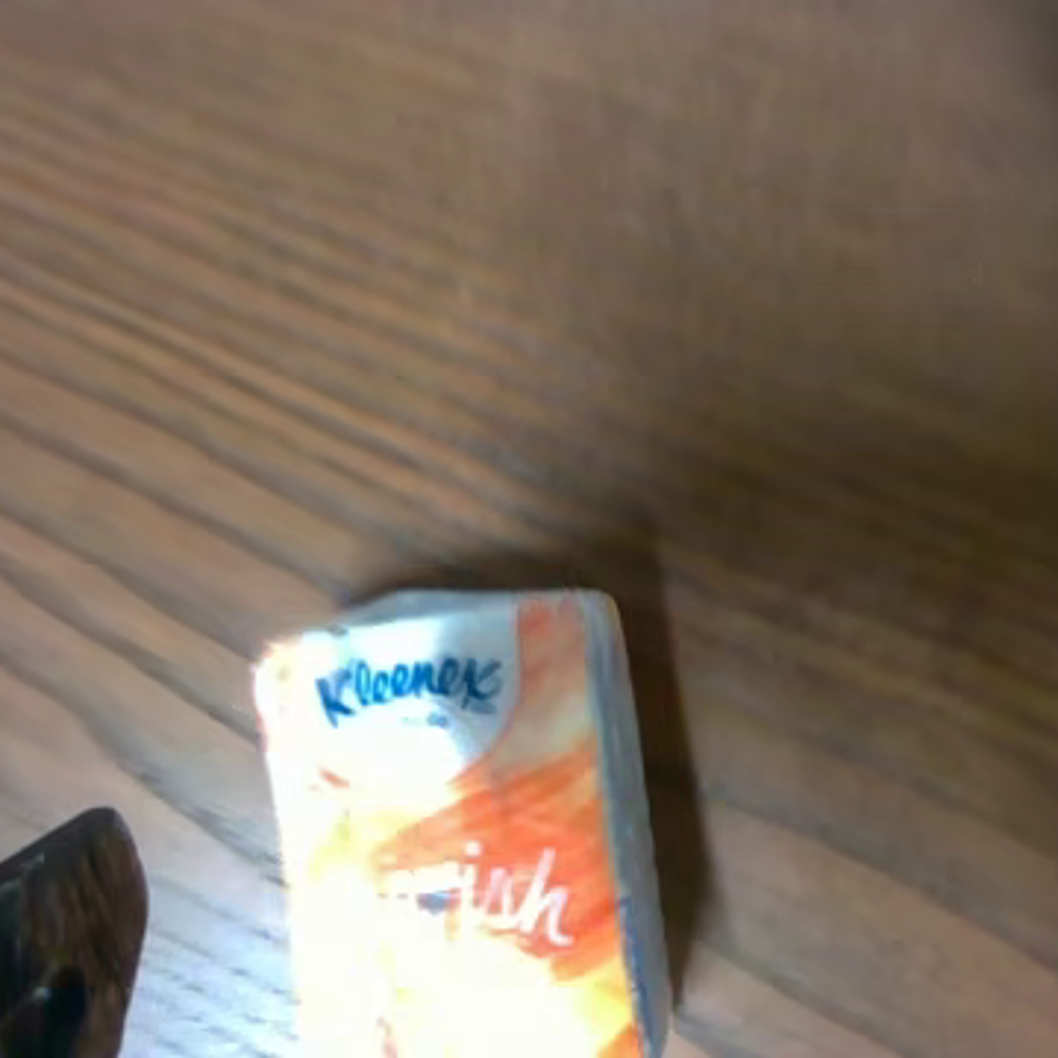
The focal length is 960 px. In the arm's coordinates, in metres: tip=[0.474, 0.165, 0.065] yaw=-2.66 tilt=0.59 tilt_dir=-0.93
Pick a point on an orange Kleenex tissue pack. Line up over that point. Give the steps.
Orange Kleenex tissue pack: pixel (445, 706)
Spot straight below the gripper: (607, 813)
Error right in the image: about -0.023 m
Error up in the image: about 0.014 m
Image right, in the arm's axes = (cos(yaw), sin(yaw)) = (cos(-2.66), sin(-2.66)) = (-0.886, -0.463)
Image up, in the arm's axes = (-sin(yaw), cos(yaw)) = (0.463, -0.886)
Move = error right * image right + error up * image up = -0.023 * (-0.886, -0.463) + 0.014 * (0.463, -0.886) = (0.027, -0.002) m
Goal = tip + move = (0.474, 0.165) + (0.027, -0.002) = (0.501, 0.163) m
Distance to move = sqrt(0.027^2 + (-0.002)^2) = 0.027 m
Lined up already (within 0.02 m)? 0.027 >= 0.02, so no
